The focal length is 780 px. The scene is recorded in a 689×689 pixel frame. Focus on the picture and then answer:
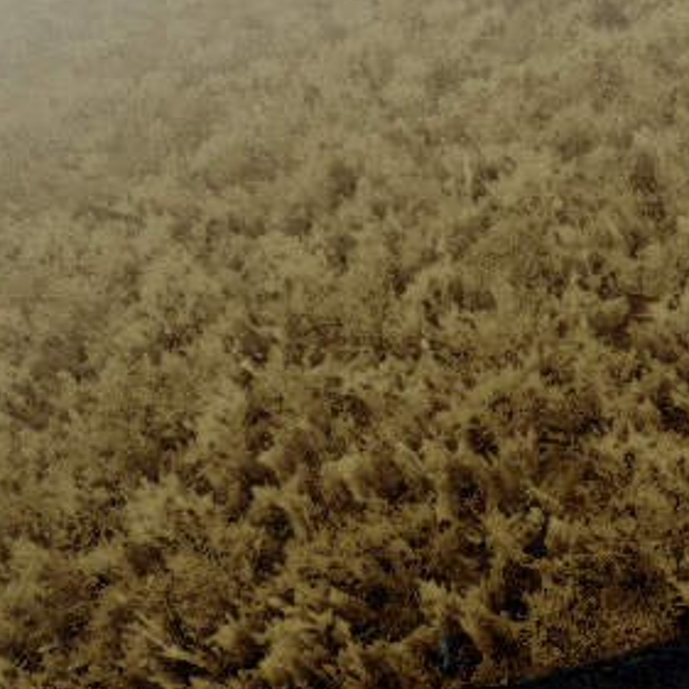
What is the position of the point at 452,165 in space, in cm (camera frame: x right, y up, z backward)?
(94, 152, -666)

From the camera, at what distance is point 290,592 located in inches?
169

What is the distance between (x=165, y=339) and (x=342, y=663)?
12.2ft

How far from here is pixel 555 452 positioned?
4489mm

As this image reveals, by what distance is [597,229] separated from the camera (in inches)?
212

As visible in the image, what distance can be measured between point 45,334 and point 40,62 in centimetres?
884

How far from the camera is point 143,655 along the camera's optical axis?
426 centimetres

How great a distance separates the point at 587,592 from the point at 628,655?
1191mm

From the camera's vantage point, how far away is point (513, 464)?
13.4 feet

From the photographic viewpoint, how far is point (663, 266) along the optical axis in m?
4.95

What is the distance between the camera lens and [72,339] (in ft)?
23.0

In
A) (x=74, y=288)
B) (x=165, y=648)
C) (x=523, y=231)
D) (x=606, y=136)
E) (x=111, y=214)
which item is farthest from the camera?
(x=111, y=214)

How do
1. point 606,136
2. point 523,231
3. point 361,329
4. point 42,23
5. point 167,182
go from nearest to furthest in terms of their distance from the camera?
point 523,231
point 361,329
point 606,136
point 167,182
point 42,23

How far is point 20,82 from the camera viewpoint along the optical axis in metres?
14.6

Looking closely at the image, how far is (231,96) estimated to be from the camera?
9952mm

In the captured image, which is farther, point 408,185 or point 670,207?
point 408,185

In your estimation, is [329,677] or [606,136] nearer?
[329,677]

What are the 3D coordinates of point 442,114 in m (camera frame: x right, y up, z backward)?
(0.98, 2.25, -7.64)

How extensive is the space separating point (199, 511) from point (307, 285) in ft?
7.10

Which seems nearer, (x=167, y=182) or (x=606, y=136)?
(x=606, y=136)

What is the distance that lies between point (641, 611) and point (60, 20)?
629 inches

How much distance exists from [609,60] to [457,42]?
186 centimetres

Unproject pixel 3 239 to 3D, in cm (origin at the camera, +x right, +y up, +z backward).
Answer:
(-378, 118, -915)
